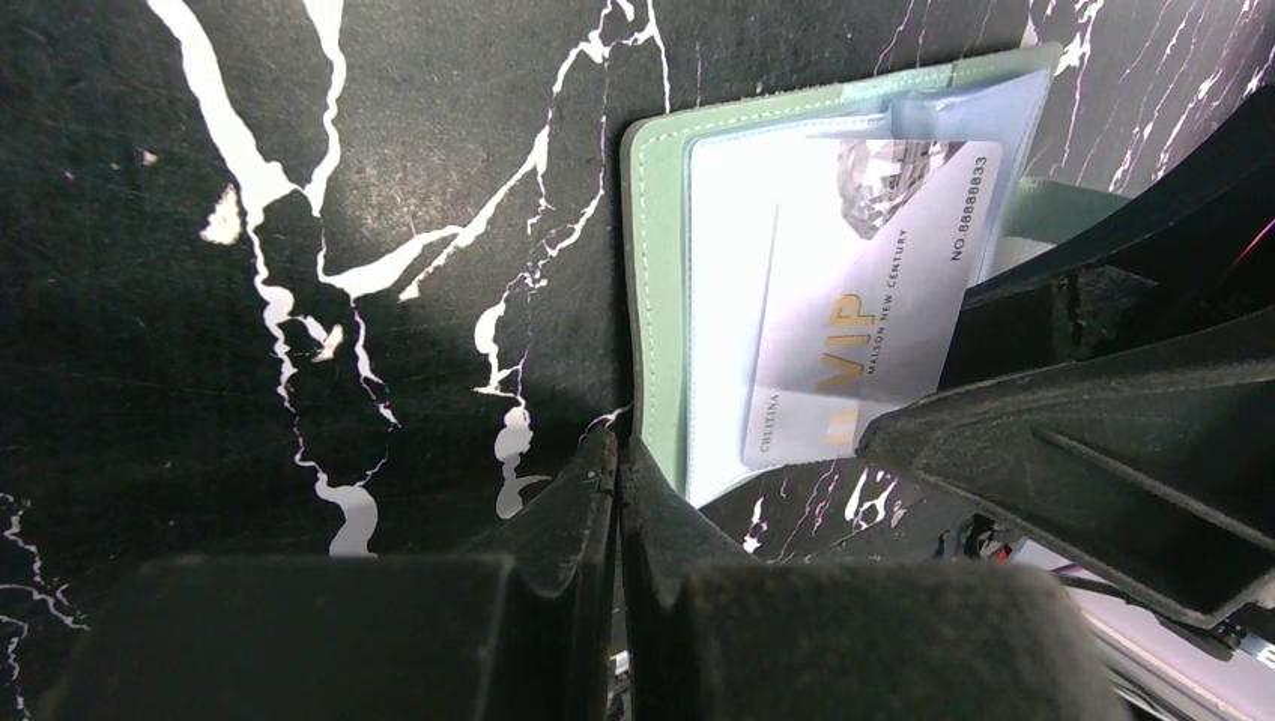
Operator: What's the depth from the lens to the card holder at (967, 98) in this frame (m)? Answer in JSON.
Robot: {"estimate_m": 0.162}
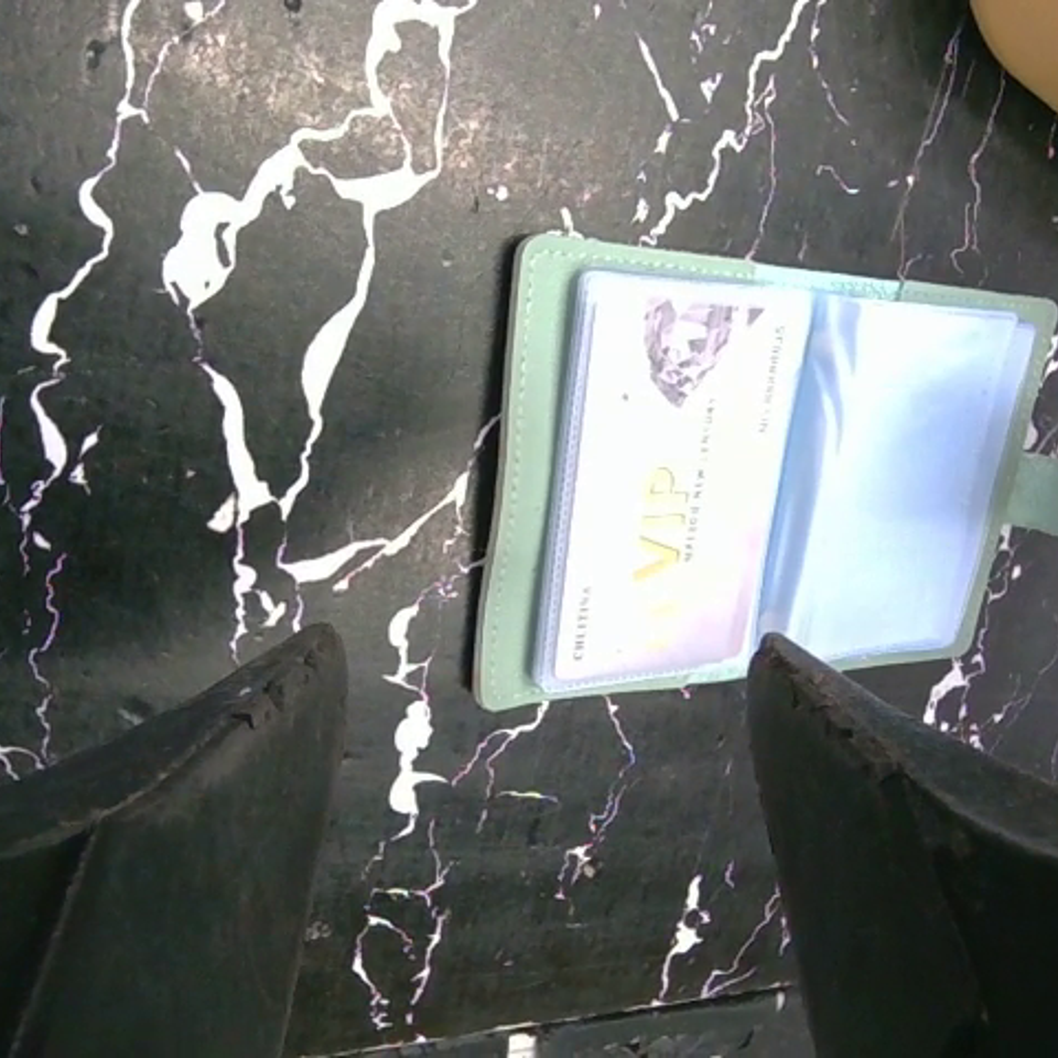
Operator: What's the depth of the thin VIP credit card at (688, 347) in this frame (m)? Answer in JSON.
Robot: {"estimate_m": 0.207}
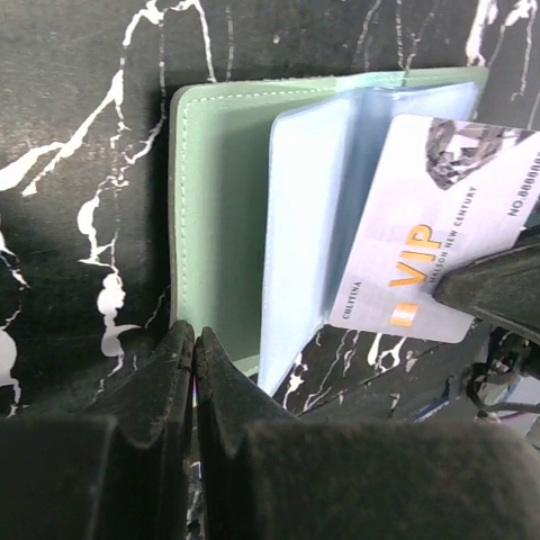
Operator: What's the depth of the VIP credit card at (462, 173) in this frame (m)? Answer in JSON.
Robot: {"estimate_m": 0.157}
